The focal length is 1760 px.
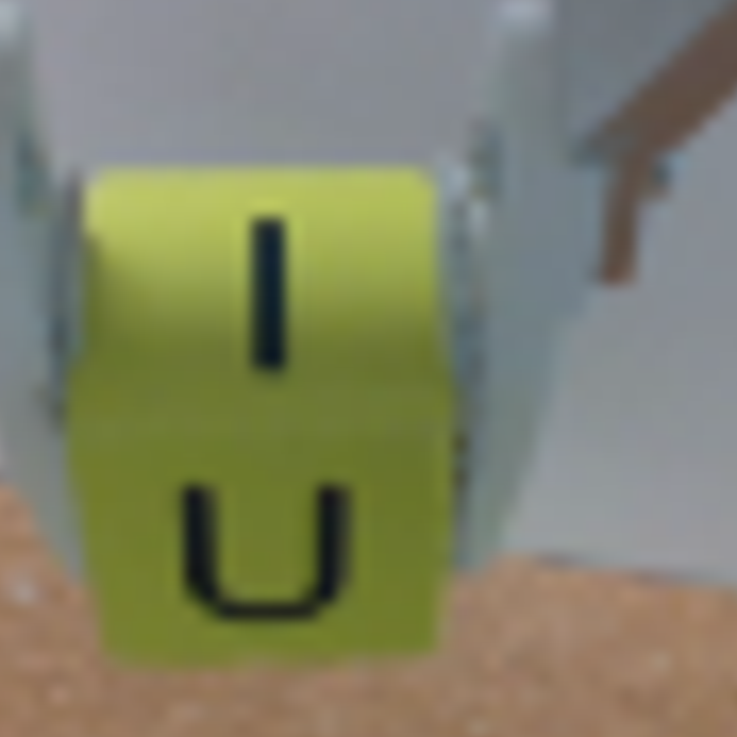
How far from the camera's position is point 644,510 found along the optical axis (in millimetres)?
465

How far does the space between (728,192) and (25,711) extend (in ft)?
0.673

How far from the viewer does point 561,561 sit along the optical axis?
0.474 metres

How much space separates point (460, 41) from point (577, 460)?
0.123m

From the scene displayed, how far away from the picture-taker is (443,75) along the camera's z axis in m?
0.396

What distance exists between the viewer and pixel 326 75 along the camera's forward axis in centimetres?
39.9

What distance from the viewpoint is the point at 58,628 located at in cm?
43.6

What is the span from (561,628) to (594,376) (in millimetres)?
67

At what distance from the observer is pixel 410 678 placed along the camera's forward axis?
43.7cm

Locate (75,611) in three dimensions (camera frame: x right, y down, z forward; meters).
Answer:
(-0.074, 0.062, 0.441)

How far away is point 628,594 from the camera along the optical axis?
0.468m

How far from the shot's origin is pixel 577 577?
47.1cm

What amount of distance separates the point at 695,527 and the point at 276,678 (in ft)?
0.391

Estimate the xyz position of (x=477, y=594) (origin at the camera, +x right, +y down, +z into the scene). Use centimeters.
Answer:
(2.9, 6.0, 46.1)

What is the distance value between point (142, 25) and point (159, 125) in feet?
0.080

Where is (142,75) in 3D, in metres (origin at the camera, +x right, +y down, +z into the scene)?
(-0.051, -0.066, 0.401)

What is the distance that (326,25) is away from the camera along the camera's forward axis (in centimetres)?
39.2
